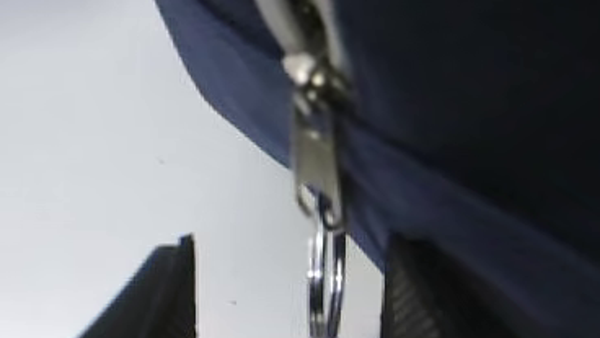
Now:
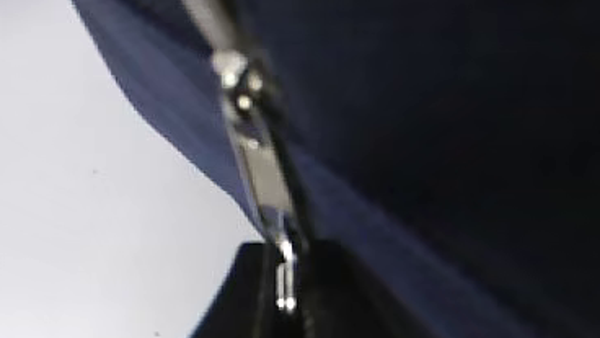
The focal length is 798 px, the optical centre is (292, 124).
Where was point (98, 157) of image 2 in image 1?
[154, 163]
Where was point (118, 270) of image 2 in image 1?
hidden
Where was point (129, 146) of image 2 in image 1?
[182, 152]
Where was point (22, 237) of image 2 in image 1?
[89, 238]
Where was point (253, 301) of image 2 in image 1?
on the gripper
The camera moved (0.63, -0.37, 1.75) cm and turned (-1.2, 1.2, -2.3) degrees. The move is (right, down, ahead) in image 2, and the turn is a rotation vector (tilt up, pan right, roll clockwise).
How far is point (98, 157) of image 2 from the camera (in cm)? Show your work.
In image 1: (154, 163)
Lens distortion: small
Without the rotation = (154, 163) rotated by (1.2, -1.2, 2.3) degrees = (136, 140)
Disparity in x = 136 - 98 = 38 px
Pixels from centre = 136 - 292 = -156 px
Depth = (focal length × move right - pixels from centre × move ahead) / disparity = (798 × 0.63 - (-156) × 1.75) / 38 = (502.74 - (-273)) / 38 = 775.74 / 38 = 20.4 cm
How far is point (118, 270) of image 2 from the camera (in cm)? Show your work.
In image 1: hidden, so can't triangulate
Depth by eye ≈ 19.0 cm
